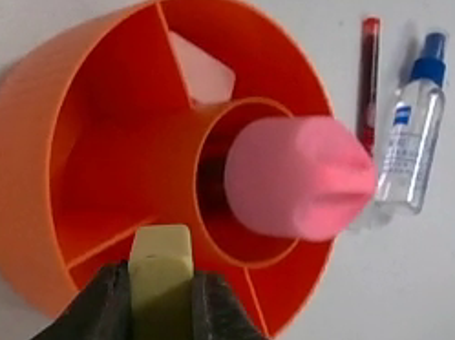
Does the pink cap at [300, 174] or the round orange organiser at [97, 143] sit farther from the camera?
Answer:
the round orange organiser
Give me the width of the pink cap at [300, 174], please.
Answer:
5.0cm
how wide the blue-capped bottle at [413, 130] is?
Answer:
3.3cm
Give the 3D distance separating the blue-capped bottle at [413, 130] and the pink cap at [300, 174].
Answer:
27.9cm
